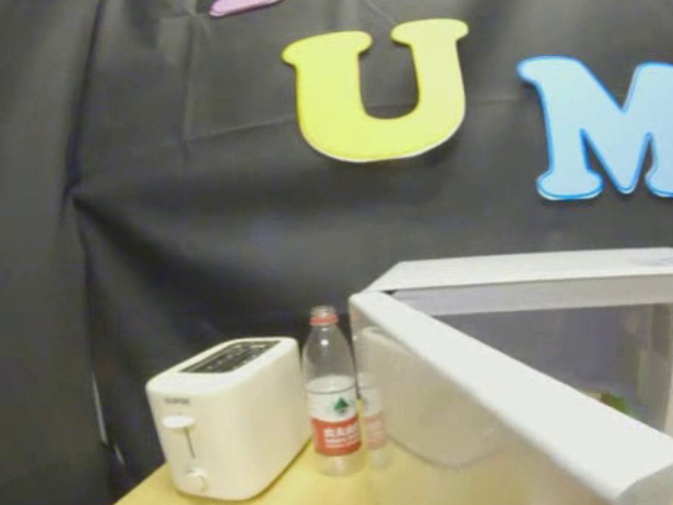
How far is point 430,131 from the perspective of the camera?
31.25 inches

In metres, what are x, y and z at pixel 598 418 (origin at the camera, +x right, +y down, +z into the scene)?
(0.084, 0.058, 0.125)

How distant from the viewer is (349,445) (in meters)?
0.548

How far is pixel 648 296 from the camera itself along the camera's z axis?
37.2cm

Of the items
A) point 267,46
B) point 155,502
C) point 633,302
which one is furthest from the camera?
point 267,46

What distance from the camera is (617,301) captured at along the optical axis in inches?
15.00

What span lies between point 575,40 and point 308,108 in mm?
541

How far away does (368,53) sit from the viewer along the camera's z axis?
0.842 m

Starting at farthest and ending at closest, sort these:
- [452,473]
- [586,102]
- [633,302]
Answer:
[586,102] > [633,302] > [452,473]

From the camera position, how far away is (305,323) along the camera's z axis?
0.833m

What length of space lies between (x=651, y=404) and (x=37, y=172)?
1.108 meters

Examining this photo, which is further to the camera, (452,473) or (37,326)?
(37,326)

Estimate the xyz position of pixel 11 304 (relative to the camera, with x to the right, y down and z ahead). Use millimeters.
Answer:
(-599, 74, 712)

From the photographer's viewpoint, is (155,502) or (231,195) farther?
(231,195)

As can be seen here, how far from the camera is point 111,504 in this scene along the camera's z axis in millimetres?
778

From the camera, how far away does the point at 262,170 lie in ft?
2.780

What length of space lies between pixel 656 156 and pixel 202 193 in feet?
2.782

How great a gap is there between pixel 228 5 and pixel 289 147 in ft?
1.587

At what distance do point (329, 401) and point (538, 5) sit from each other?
919mm

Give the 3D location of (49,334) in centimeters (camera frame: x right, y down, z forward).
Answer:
(-56.0, 15.2, 77.8)

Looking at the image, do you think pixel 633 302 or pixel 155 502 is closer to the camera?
pixel 633 302

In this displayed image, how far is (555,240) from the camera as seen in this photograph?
0.756 m

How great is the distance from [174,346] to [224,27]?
78.1 cm
